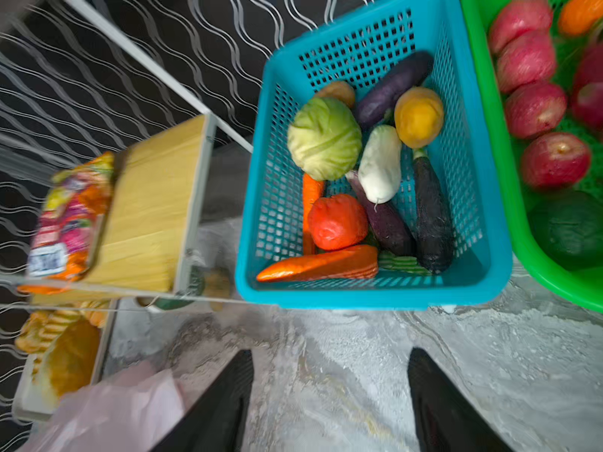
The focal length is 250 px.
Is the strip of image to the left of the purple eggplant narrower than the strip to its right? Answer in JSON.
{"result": "no"}
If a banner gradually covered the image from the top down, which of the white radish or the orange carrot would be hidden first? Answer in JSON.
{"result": "the white radish"}
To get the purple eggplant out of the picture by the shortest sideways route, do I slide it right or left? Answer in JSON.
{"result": "right"}
